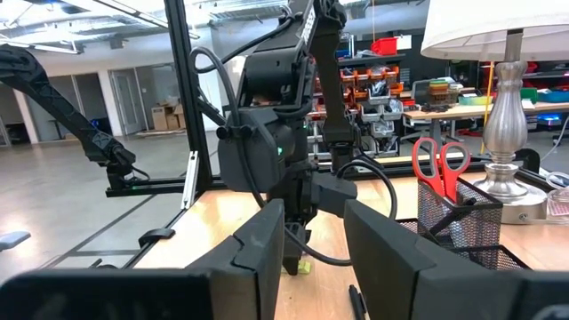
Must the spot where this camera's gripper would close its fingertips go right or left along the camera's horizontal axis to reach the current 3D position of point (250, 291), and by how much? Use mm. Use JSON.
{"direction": "left", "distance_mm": 17}

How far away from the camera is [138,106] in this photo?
529.3cm

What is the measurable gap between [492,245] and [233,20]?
551.0 cm

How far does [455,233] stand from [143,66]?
5.83 meters

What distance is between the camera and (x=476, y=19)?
1.210 feet

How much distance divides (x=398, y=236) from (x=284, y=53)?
27.7 centimetres

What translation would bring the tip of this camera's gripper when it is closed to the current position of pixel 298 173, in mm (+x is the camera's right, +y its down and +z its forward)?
(4, -3, 224)

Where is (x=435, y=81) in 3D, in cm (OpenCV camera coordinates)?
(136.7, -72.7, 259.8)

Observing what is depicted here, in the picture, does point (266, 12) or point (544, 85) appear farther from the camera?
point (266, 12)

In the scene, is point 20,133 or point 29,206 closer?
point 29,206

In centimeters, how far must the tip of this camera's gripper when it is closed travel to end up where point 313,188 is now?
23.5

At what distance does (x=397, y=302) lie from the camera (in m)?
0.06

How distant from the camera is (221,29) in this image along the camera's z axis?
5.07 m

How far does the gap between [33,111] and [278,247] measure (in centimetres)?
687.4

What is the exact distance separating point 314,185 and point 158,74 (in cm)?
562.0

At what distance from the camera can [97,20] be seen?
4.76 m

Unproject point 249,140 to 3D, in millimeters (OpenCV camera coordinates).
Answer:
(-33, -19, 256)

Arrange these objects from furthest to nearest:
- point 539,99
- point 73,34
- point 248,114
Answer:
1. point 73,34
2. point 539,99
3. point 248,114

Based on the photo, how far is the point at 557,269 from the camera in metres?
0.34

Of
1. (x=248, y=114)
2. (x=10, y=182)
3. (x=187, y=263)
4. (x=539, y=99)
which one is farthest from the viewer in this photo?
(x=10, y=182)

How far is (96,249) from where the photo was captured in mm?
2118

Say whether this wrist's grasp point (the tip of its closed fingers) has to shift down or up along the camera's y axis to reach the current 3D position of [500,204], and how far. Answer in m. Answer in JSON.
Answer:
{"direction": "down", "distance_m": 0.028}

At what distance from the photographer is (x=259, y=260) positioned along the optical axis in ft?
0.20

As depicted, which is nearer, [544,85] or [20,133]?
[544,85]

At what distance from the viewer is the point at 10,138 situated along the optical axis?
5122mm

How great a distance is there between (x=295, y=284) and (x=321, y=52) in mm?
390

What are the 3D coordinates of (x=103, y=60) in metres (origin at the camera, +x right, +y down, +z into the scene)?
(-3.237, -1.774, 5.026)
